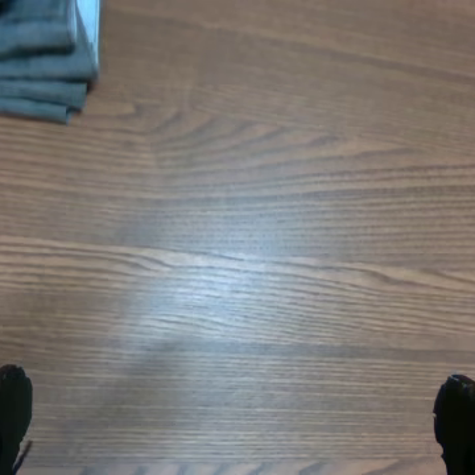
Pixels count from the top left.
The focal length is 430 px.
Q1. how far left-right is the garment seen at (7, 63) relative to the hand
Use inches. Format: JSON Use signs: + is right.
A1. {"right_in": -6.4}

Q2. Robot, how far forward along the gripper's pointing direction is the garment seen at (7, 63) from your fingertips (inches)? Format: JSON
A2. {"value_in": 10.0}

